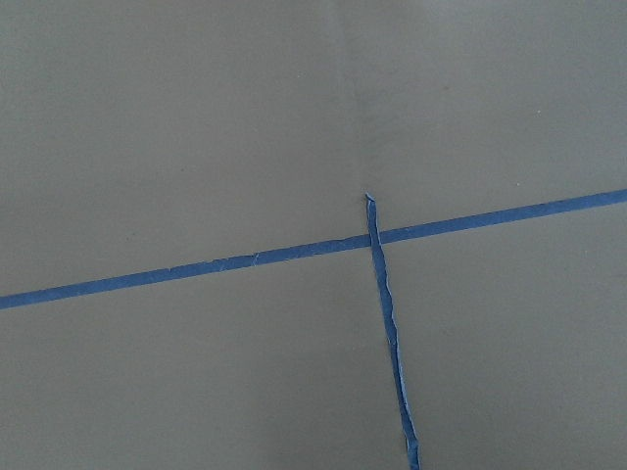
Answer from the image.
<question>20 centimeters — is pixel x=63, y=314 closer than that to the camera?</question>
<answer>no</answer>
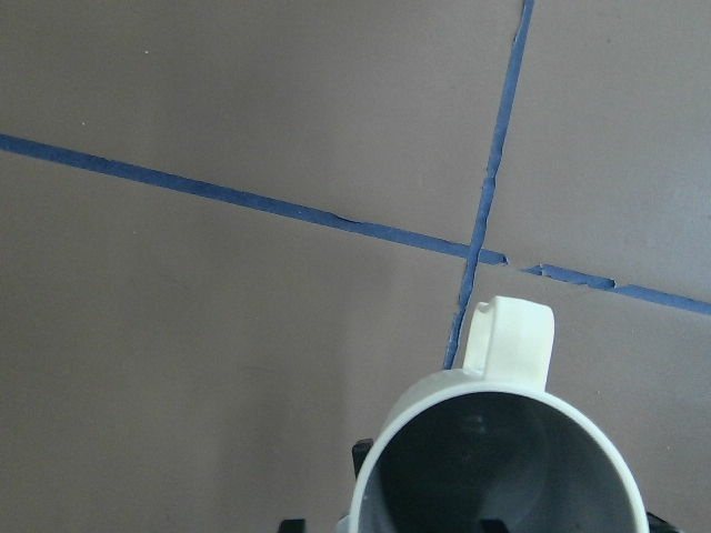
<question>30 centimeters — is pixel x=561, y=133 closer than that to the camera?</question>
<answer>no</answer>
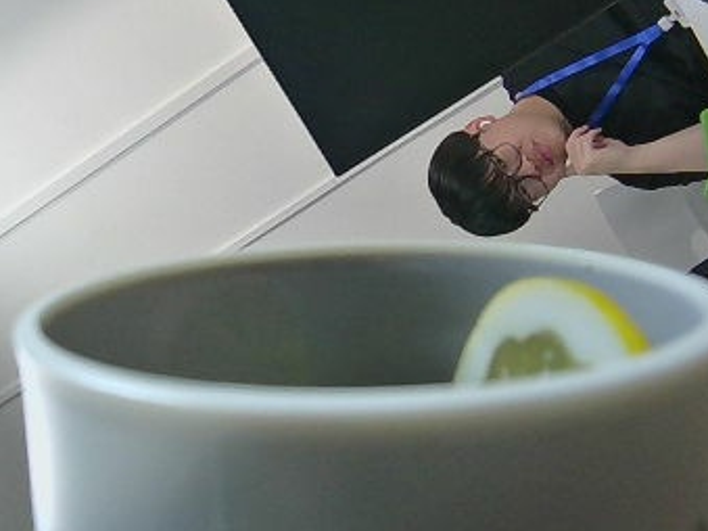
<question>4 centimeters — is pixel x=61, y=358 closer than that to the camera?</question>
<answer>no</answer>
